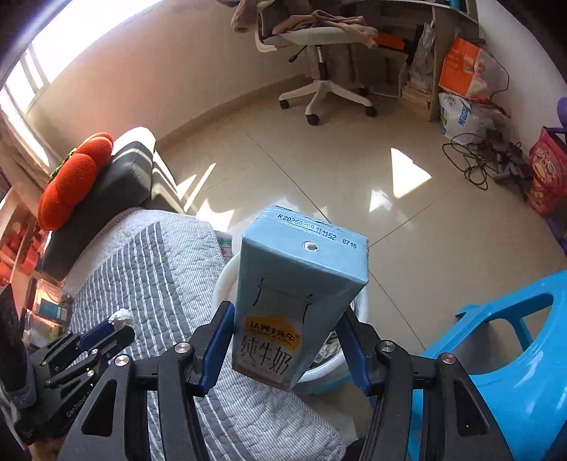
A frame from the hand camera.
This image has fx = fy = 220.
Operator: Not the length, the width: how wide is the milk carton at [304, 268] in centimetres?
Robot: 4.4 centimetres.
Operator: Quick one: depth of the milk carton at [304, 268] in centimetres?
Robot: 7.6 centimetres.
